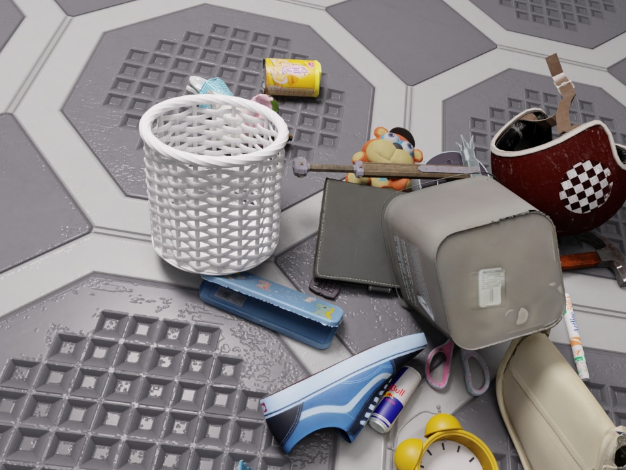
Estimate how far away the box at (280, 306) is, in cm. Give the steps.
Opposite edges: (202, 277), (337, 331)
Real size ≈ 20.7 cm
Size in the image = sqrt((337 - 202)^2 + (331 - 277)^2) = 145 px
Focal length ≈ 600 px
Depth = focal length * real size / size in the image = 600 * 20.7 / 145 = 85.7 cm
